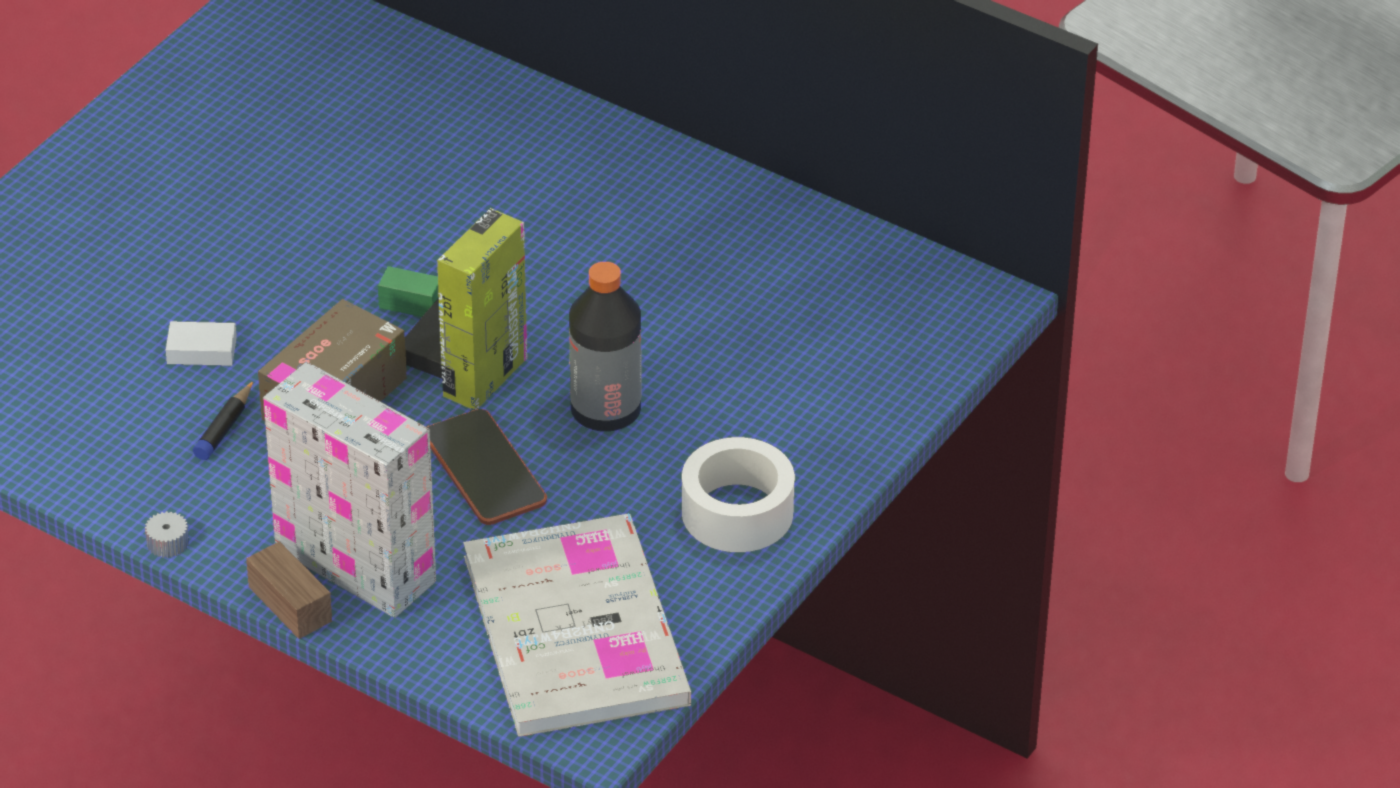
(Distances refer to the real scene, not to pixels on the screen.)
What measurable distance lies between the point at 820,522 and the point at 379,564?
0.43 meters

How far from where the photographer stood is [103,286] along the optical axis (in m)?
4.56

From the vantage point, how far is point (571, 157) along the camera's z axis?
4710mm

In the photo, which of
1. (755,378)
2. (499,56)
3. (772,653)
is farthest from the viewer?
(772,653)

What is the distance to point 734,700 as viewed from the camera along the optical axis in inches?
200.47

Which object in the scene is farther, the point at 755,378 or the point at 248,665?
the point at 248,665

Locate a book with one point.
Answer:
(576,625)

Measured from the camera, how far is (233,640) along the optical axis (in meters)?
5.15

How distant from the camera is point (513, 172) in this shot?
4.69 m

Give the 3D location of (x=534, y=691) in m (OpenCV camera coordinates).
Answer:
(-0.151, 0.271, 4.137)

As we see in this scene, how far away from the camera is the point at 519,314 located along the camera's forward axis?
14.546 ft

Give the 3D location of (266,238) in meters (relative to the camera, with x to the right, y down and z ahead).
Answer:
(-0.440, -0.158, 4.614)

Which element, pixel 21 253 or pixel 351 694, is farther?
pixel 351 694

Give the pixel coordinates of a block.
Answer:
(407,291)

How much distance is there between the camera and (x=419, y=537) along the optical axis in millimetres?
4200

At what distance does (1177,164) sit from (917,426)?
1439mm

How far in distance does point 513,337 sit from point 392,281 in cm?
15.7

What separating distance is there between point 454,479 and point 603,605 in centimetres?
23.0

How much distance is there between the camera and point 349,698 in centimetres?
508.9
